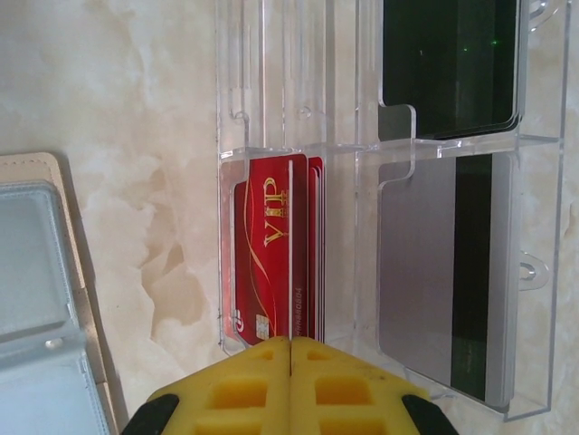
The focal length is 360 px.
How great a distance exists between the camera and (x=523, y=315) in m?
0.271

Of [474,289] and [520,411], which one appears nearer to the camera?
[474,289]

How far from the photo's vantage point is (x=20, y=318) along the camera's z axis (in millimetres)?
139

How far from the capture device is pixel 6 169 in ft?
0.451

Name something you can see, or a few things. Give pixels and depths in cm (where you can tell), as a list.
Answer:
- mirror-dark black card [448,63]
- satin silver card [412,263]: 14.3 cm
- tray [271,82]: 18.2 cm

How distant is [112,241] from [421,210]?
0.435 ft

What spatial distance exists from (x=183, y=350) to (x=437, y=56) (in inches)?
6.66

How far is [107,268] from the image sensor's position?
0.158 metres

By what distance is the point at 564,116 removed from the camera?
0.900 ft

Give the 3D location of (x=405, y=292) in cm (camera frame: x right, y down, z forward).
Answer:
(4.8, 2.9, 14.6)

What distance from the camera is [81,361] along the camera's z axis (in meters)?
0.147

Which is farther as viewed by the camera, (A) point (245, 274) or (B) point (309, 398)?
(A) point (245, 274)

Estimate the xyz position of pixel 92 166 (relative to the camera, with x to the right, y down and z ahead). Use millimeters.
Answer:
(-86, -24, 153)

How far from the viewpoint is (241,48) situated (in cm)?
17.5

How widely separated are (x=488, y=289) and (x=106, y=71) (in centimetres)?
17.5

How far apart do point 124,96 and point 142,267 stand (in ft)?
0.253

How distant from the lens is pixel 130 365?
0.164m
